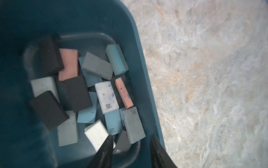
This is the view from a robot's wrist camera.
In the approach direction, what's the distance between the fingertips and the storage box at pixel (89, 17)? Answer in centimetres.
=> It's 9.3 cm.
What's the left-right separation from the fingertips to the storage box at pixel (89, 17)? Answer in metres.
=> Maybe 0.059 m left.
